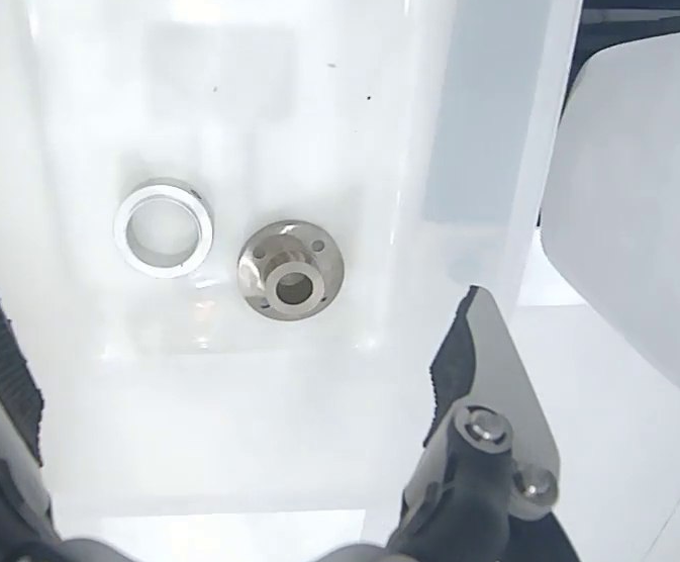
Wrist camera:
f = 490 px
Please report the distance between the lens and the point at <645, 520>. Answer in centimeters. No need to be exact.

167 centimeters

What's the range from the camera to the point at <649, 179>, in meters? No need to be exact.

0.27 meters

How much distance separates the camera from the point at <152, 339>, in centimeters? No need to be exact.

27 centimeters

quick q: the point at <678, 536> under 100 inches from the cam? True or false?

True

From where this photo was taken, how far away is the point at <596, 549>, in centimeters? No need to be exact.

171 centimeters

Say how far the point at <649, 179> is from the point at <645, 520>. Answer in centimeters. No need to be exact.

177 centimeters

